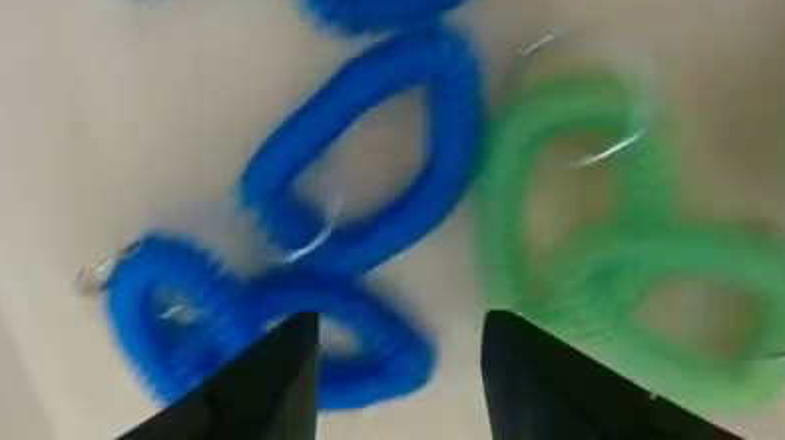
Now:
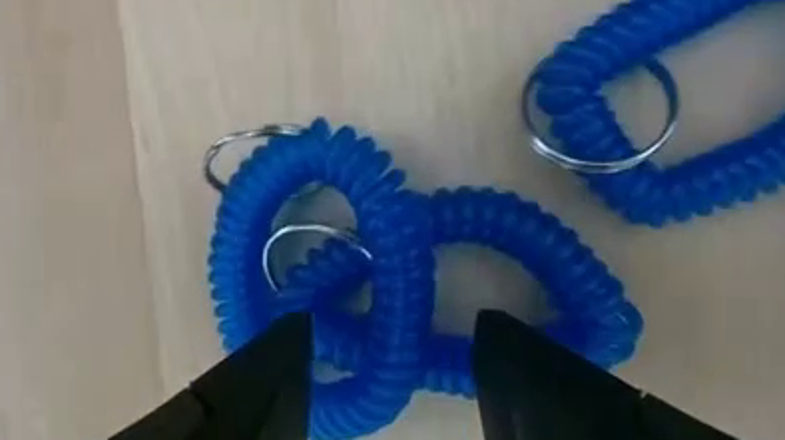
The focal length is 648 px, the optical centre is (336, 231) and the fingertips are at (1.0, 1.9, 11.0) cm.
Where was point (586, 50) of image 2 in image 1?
[266, 162]
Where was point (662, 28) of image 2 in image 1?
[315, 135]
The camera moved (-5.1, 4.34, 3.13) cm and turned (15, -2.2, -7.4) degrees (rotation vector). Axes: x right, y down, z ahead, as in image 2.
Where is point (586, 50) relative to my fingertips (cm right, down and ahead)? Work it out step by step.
Same point in image 1: (266, 162)
Lens distortion: small
Corrected for the turn = (266, 162) rotated by (-15, 2.2, 7.4) degrees = (289, 325)
Shift in x = 289 - 586 = -297 px
Pixels from centre = 289 - 336 = -47 px
Depth = (focal length · move right - pixels from centre · move ahead) / shift = (648 · (-5.1) - (-47) · 3.13) / (-297) = (-3304.8 - (-147.11)) / (-297) = -3157.69 / (-297) = 10.6 cm
Right of the camera = (x - centre x) · depth / focal length = (586 - 336) · 10.6 / 648 = 4.1 cm
Down from the camera = (y - centre y) · depth / focal length = (50 - 231) · 10.6 / 648 = -3.0 cm
From the fingertips = (right, down, depth) - fingertips = (4.1, -3.0, 10.6) - (1.0, 1.9, 11.0) = (3.1, -4.9, -0.4) cm
Would the fingertips close on that exact spot? no
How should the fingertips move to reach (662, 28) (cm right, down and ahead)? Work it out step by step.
Same point in image 1: (315, 135)
Lens distortion: small
Corrected for the turn = (315, 135) rotated by (-15, 2.2, 7.4) degrees = (342, 305)
Shift in x = 342 - 662 = -320 px
Pixels from centre = 342 - 336 = 6 px
Depth = (focal length · move right - pixels from centre · move ahead) / shift = (648 · (-5.1) - 6 · 3.13) / (-320) = (-3304.8 - 18.78) / (-320) = -3323.58 / (-320) = 10.4 cm
Right of the camera = (x - centre x) · depth / focal length = (662 - 336) · 10.4 / 648 = 5.2 cm
Down from the camera = (y - centre y) · depth / focal length = (28 - 231) · 10.4 / 648 = -3.3 cm
From the fingertips = (right, down, depth) - fingertips = (5.2, -3.3, 10.4) - (1.0, 1.9, 11.0) = (4.2, -5.2, -0.6) cm
Would the fingertips close on that exact spot? no
